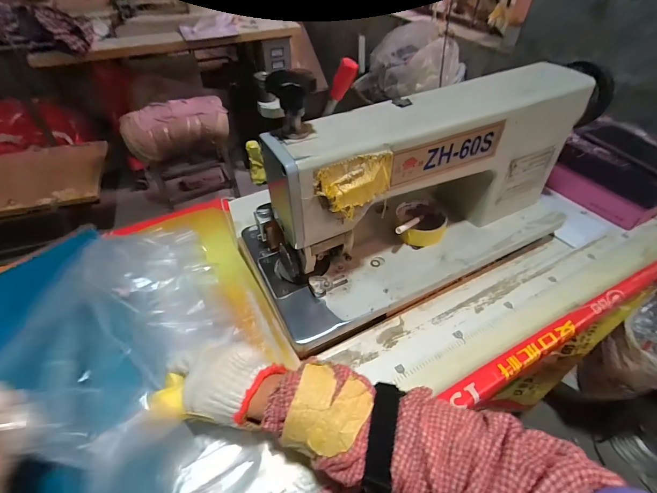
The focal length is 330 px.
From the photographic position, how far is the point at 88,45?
142.9 centimetres

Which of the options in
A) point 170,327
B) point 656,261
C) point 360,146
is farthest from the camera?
point 656,261

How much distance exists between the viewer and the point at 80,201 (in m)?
1.39

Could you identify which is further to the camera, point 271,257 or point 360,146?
point 271,257

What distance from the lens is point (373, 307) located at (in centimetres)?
43.5

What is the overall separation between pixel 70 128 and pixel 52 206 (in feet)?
2.04

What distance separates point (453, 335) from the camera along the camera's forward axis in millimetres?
462

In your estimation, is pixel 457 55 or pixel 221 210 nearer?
pixel 221 210

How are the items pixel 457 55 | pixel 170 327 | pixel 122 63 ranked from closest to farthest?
pixel 170 327
pixel 457 55
pixel 122 63

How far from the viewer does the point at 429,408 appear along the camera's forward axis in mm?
264

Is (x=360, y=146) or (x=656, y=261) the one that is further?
(x=656, y=261)

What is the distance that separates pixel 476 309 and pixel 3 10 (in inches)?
82.80

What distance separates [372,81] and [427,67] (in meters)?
0.24

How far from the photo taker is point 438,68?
4.224ft

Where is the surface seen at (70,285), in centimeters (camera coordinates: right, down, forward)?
(-31.4, 4.7, 40.2)

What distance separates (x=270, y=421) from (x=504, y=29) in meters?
1.53

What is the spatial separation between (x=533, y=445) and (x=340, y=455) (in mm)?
138

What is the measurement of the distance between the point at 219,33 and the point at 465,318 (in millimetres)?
1781

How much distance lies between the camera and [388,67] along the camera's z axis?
1.30m

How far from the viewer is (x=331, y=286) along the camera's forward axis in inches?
17.98

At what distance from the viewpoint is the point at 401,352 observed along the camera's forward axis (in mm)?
443

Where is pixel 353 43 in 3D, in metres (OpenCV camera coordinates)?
(0.141, -1.147, 1.867)

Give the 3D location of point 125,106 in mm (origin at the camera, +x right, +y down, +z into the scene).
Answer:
(-1088, -752, 1767)
